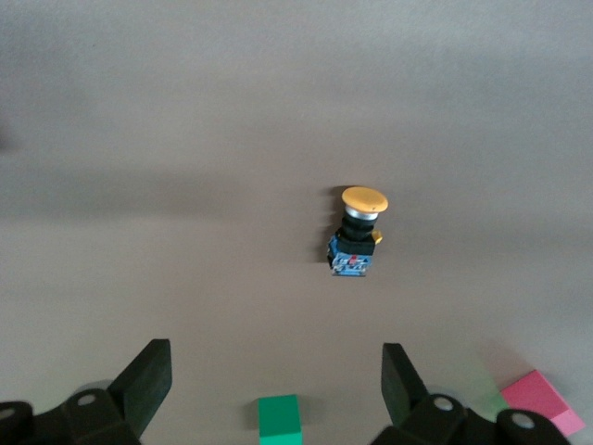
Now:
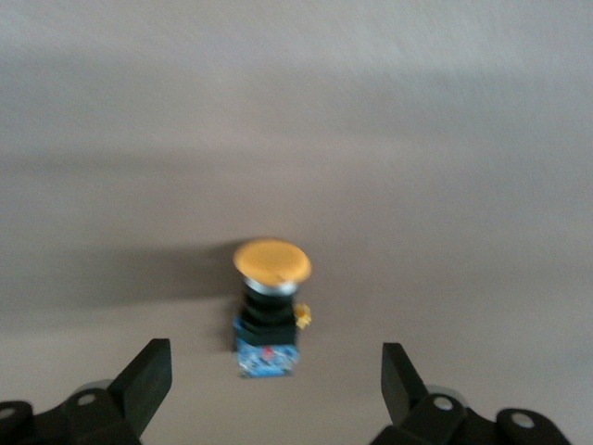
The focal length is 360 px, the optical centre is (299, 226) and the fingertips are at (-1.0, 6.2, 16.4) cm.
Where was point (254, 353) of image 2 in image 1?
[344, 259]
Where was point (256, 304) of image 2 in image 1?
[349, 224]
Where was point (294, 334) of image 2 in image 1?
[372, 248]
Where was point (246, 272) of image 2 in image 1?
[348, 203]
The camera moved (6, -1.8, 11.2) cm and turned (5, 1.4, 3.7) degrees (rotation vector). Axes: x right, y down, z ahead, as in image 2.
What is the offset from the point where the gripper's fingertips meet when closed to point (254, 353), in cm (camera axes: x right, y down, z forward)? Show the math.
In image 1: (344, 259)
Lens distortion: small
Without the rotation = (344, 259) rotated by (-5, -1.4, -3.7) degrees = (339, 288)
Disparity in x = 339 - 254 = 85 px
Pixels from centre = 339 - 299 = 40 px
Depth = (focal length × move right - pixels from centre × move ahead) / disparity = (360 × 6 - 40 × 11.2) / 85 = (2160 - 448) / 85 = 1712 / 85 = 20.1 cm
Right of the camera = (x - centre x) × depth / focal length = (254 - 299) × 20.1 / 360 = -2.5 cm
Down from the camera = (y - centre y) × depth / focal length = (353 - 226) × 20.1 / 360 = 7.1 cm
From the fingertips = (right, down, depth) - fingertips = (-2.5, 7.1, 20.1) - (-1.0, 6.2, 16.4) = (-1.5, 0.9, 3.7) cm
Between the fingers? no
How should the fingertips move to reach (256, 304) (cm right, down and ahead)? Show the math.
In image 1: (349, 224)
Lens distortion: small
Without the rotation = (349, 224) rotated by (-5, -1.4, -3.7) degrees = (341, 252)
Disparity in x = 341 - 256 = 85 px
Pixels from centre = 341 - 299 = 42 px
Depth = (focal length × move right - pixels from centre × move ahead) / disparity = (360 × 6 - 42 × 11.2) / 85 = (2160 - 470.4) / 85 = 1689.6 / 85 = 19.9 cm
Right of the camera = (x - centre x) × depth / focal length = (256 - 299) × 19.9 / 360 = -2.4 cm
Down from the camera = (y - centre y) × depth / focal length = (304 - 226) × 19.9 / 360 = 4.3 cm
From the fingertips = (right, down, depth) - fingertips = (-2.4, 4.3, 19.9) - (-1.0, 6.2, 16.4) = (-1.4, -1.9, 3.5) cm
Between the fingers? no
